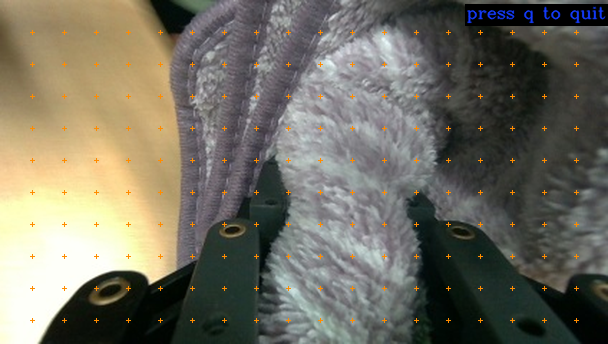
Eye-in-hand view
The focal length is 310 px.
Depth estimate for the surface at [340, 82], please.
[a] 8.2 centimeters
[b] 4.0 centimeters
[a]
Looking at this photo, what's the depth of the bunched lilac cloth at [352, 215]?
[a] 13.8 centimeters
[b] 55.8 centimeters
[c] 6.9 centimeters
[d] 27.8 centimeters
[c]
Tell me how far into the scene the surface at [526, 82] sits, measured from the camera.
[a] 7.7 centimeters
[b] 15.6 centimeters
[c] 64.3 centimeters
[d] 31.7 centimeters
[a]
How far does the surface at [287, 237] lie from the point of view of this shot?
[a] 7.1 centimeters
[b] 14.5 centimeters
[a]
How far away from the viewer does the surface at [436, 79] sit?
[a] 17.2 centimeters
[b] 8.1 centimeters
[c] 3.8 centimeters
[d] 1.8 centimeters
[b]
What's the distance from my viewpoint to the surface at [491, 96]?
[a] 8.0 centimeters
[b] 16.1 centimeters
[a]
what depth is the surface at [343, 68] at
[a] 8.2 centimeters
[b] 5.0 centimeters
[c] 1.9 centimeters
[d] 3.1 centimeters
[a]
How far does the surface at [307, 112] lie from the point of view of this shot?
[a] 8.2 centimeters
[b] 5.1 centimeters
[a]
